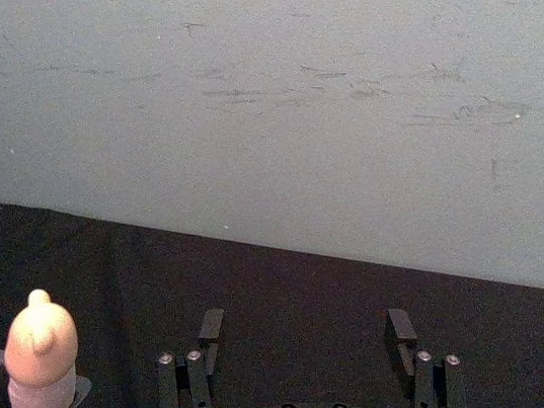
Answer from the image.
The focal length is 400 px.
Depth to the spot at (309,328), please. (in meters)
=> approx. 0.326 meters
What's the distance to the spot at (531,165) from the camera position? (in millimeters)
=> approx. 317 millimeters
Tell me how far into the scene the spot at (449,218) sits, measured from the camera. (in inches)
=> approx. 14.2 inches
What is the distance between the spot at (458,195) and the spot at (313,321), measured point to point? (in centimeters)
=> approx. 16.9 centimeters
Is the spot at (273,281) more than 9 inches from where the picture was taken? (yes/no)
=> yes
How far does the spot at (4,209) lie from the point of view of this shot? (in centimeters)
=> approx. 52.1 centimeters
